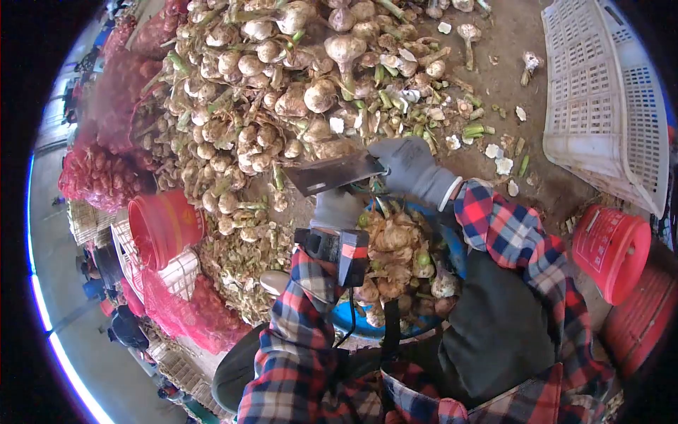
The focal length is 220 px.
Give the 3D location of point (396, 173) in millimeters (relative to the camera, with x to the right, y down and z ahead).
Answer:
(51, -53, 283)

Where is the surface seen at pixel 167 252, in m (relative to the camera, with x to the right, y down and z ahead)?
(-0.594, 0.123, 0.471)

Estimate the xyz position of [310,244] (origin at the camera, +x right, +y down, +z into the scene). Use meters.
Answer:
(-0.063, 0.040, 0.274)

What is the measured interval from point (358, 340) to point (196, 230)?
0.706 meters

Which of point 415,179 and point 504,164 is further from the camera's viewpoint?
point 504,164

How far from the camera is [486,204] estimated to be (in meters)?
0.234

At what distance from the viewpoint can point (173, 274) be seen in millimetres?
592

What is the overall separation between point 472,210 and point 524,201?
14.14 inches

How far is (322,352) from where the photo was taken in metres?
0.244

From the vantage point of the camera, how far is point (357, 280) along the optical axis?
0.829 feet

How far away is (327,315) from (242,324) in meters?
0.684

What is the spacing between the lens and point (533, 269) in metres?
0.182

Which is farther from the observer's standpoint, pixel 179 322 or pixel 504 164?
pixel 179 322

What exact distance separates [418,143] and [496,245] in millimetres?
172

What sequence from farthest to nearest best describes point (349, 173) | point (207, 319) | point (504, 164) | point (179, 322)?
point (207, 319), point (179, 322), point (504, 164), point (349, 173)

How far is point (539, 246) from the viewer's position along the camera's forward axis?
182mm

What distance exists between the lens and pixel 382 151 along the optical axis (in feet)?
0.938

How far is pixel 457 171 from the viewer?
46.3 cm

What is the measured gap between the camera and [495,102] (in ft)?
1.291

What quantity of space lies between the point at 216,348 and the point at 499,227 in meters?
1.051

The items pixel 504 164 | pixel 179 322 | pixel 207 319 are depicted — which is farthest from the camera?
pixel 207 319

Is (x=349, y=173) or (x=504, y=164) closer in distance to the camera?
(x=349, y=173)

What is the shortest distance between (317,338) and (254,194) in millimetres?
473
